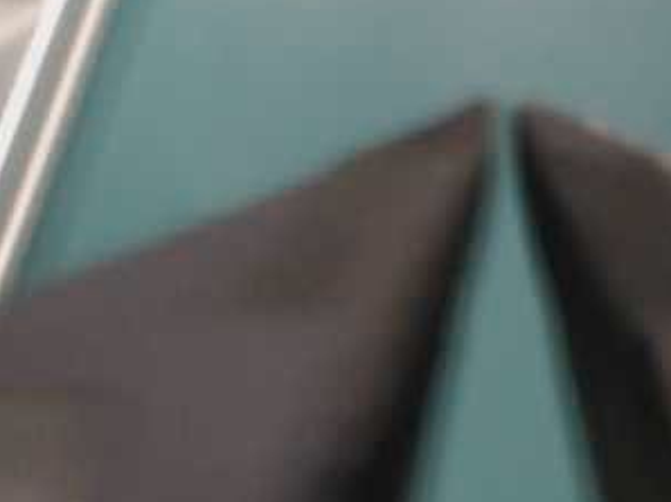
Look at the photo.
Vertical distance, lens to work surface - 0.252 m.
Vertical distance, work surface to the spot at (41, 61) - 0.034 m.
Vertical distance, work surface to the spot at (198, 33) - 0.000 m.
